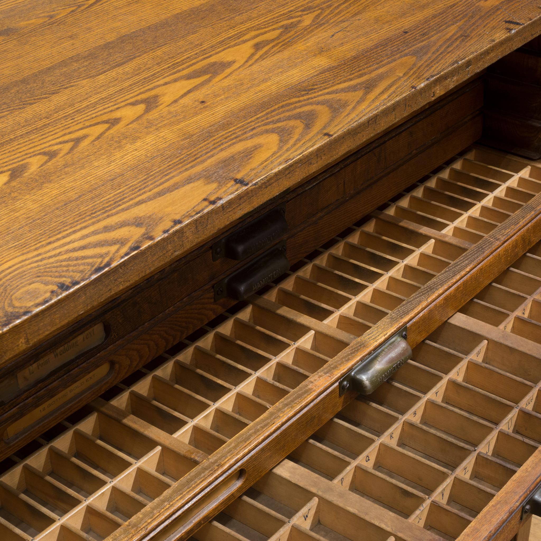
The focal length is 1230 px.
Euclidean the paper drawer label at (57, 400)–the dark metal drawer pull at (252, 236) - 24 centimeters
